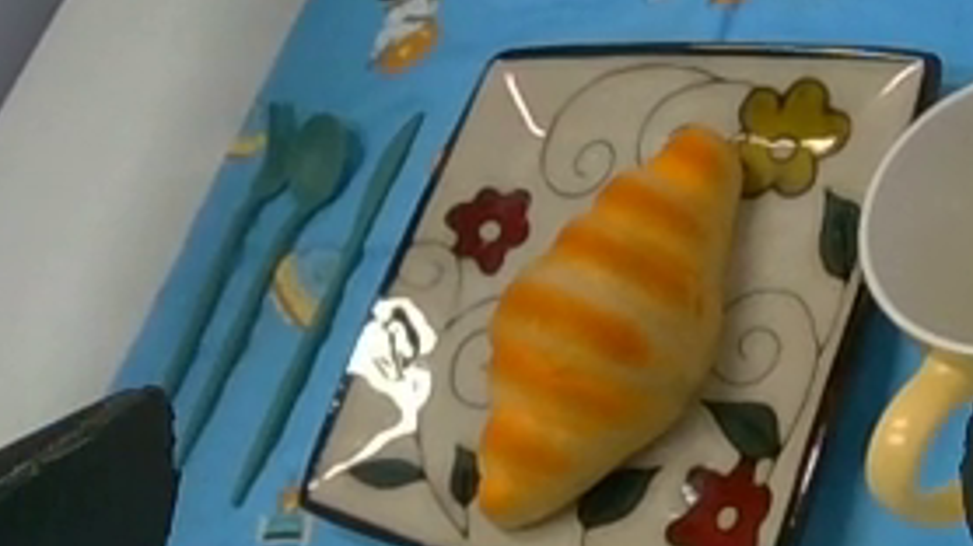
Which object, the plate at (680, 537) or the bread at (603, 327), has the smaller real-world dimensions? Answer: bread
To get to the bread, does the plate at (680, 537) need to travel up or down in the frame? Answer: up
